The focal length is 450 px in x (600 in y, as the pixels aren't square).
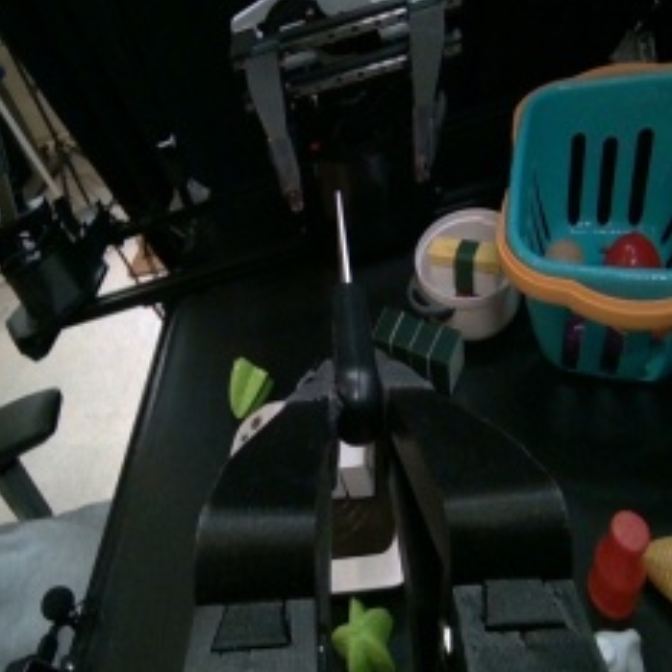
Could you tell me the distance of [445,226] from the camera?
51.4cm

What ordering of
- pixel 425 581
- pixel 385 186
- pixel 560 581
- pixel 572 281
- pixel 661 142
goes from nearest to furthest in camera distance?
pixel 560 581
pixel 425 581
pixel 572 281
pixel 661 142
pixel 385 186

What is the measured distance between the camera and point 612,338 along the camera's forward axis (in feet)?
1.24

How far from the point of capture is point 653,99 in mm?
452

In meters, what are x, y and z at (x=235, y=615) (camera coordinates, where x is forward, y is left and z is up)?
(0.071, 0.016, -0.033)

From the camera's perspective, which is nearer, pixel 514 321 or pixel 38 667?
pixel 38 667

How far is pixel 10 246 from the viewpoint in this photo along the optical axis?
2.196 feet

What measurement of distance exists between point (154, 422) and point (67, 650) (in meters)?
0.20

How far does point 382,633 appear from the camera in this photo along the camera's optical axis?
0.34 metres

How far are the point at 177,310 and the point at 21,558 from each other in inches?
13.09

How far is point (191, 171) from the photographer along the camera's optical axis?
0.79m

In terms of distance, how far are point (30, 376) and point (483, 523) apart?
2.52 meters

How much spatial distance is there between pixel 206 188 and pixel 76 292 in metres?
0.25

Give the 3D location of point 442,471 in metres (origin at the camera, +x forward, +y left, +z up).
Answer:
(0.081, -0.019, -0.018)

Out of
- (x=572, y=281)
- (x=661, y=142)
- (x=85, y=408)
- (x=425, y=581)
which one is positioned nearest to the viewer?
(x=425, y=581)

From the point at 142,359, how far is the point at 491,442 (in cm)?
205.4

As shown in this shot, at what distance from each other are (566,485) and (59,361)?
2296 millimetres

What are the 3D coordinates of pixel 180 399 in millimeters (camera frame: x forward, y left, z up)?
(569, 196, -60)

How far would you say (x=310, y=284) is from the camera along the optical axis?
0.63 metres

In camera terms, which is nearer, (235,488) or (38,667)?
(235,488)

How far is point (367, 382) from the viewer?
0.12 m

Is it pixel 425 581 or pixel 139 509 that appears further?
pixel 139 509

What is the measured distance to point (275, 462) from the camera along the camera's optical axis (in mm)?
88
